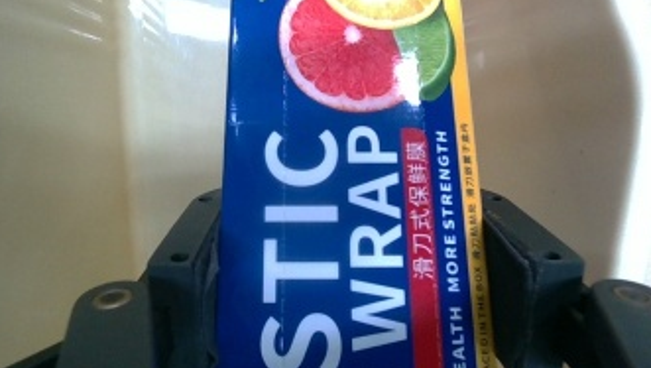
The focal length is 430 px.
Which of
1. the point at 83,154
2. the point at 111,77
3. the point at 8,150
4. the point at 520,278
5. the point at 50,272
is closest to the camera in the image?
the point at 520,278

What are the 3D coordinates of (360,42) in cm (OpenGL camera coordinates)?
(0.7, 3.0, -9.1)

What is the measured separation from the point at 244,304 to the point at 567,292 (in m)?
0.06

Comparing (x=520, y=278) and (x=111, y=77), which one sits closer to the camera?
(x=520, y=278)

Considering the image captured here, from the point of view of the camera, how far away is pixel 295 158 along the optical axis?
0.09 metres

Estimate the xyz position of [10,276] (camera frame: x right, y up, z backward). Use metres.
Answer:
(-0.086, -0.025, -0.112)

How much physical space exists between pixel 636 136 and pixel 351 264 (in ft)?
0.23

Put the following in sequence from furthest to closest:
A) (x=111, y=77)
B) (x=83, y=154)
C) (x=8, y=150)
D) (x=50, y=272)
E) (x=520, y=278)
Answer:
(x=111, y=77)
(x=83, y=154)
(x=50, y=272)
(x=8, y=150)
(x=520, y=278)

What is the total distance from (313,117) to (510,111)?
7.9cm

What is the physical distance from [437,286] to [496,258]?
0.01 m

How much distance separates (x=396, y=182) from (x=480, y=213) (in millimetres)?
18

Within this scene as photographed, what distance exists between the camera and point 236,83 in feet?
0.28

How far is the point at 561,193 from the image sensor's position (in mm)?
115

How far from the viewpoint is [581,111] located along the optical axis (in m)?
0.11

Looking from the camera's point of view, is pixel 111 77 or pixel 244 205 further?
pixel 111 77

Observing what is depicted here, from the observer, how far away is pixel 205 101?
0.22 m

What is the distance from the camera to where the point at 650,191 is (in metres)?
0.10

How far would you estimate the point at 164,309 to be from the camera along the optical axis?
0.233 ft

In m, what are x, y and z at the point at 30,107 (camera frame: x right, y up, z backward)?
(-0.090, 0.023, -0.125)

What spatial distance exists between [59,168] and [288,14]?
4.10 inches

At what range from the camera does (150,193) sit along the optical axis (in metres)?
0.22

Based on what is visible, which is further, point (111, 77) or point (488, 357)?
point (111, 77)

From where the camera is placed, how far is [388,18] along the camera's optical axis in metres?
0.09
